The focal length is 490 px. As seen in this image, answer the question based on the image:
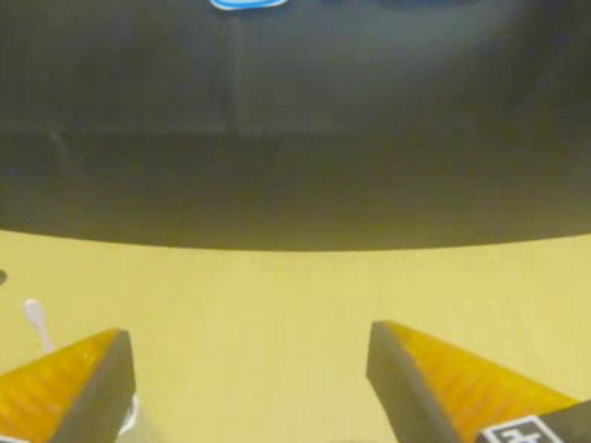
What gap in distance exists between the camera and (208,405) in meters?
0.43

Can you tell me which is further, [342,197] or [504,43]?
[342,197]

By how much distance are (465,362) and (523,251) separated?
0.58 m

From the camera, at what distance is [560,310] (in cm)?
51.1

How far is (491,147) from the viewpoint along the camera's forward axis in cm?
59.4

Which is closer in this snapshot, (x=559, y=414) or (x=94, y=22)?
(x=559, y=414)

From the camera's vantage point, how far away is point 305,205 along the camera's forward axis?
2.285 ft

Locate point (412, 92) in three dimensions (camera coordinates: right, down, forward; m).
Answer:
(0.152, -0.179, 0.579)

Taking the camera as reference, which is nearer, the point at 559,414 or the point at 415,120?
the point at 559,414

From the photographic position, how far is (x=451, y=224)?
66.5cm

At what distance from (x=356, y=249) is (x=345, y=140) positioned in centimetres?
19.2

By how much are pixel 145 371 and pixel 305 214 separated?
0.35m

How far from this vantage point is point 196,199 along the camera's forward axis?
728 millimetres

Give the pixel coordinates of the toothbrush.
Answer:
[36,320]

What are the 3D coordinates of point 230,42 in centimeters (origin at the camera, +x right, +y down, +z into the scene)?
(-8.5, -27.0, 59.8)

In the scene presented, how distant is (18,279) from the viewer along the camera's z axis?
62.0 cm

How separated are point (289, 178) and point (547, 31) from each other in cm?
41.7

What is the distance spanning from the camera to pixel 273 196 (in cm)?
70.0
